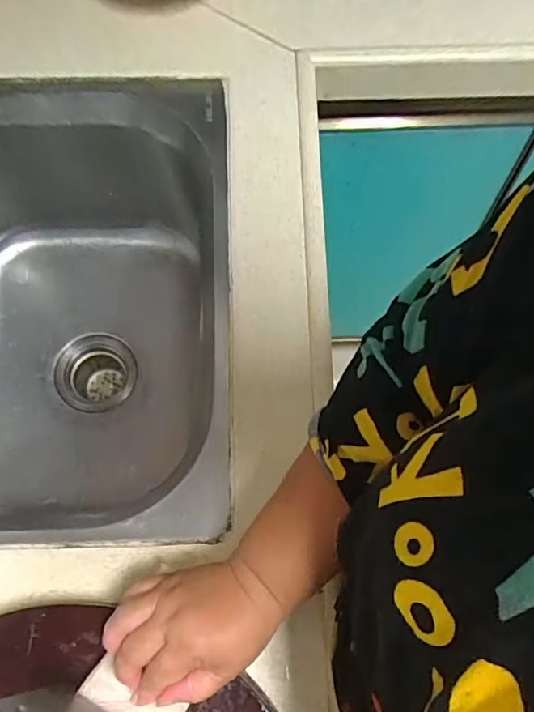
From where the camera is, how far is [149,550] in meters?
0.44

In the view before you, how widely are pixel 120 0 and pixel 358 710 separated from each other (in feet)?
2.61

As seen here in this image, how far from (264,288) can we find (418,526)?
1.188 feet

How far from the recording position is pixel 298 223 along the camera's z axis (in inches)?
22.86

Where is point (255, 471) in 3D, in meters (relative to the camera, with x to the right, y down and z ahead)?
(-0.010, 0.108, 0.472)

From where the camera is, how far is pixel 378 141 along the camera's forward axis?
79.1 centimetres

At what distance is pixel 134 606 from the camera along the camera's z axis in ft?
1.13

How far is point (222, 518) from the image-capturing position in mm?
453

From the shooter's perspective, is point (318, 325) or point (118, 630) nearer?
point (118, 630)

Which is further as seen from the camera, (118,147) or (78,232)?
(78,232)

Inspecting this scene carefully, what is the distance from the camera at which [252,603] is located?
0.34 meters

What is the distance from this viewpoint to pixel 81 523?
0.64 meters

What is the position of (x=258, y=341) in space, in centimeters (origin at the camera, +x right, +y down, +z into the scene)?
(-0.7, -0.7, 51.8)

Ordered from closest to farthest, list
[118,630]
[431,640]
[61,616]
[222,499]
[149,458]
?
[431,640]
[118,630]
[61,616]
[222,499]
[149,458]

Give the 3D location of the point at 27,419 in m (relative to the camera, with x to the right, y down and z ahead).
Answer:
(-0.326, 0.094, 0.727)

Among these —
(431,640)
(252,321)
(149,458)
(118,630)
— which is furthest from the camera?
(149,458)

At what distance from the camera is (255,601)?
1.104 feet

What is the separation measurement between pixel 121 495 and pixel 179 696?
357mm

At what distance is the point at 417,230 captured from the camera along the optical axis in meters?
0.95

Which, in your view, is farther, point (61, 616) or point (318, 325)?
point (318, 325)

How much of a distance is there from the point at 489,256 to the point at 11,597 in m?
0.44

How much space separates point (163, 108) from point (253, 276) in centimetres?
22.8

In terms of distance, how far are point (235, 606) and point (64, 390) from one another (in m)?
0.49
